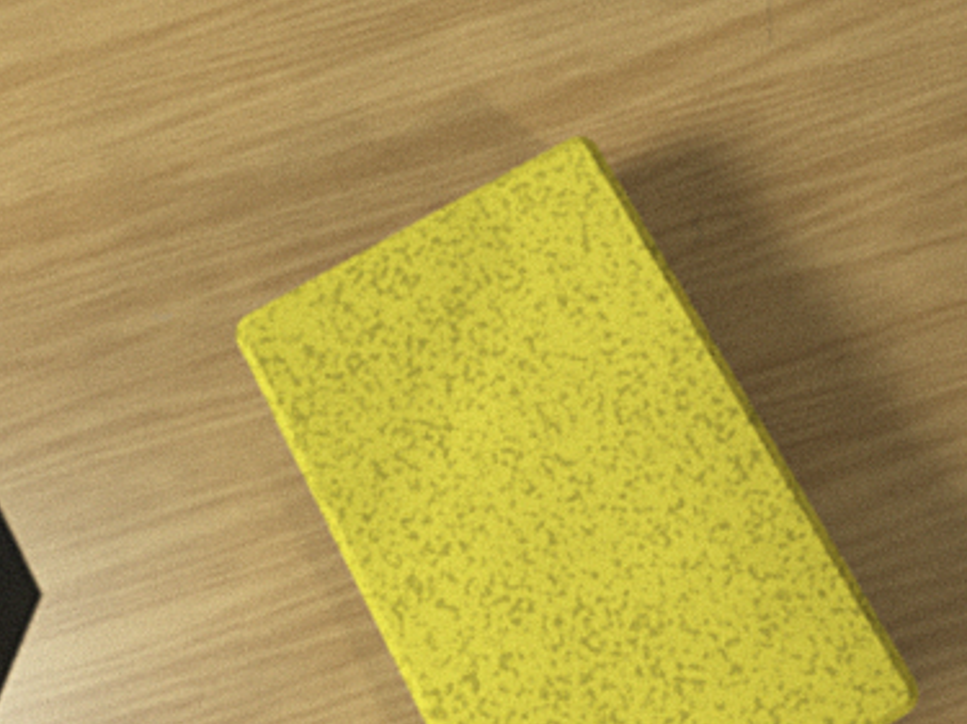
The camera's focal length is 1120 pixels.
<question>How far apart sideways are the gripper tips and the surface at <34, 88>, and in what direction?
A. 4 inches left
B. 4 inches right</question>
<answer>A</answer>
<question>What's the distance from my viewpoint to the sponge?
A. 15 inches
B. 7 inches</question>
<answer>B</answer>
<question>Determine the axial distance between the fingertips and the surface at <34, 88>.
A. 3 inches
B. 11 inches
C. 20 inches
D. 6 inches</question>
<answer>D</answer>
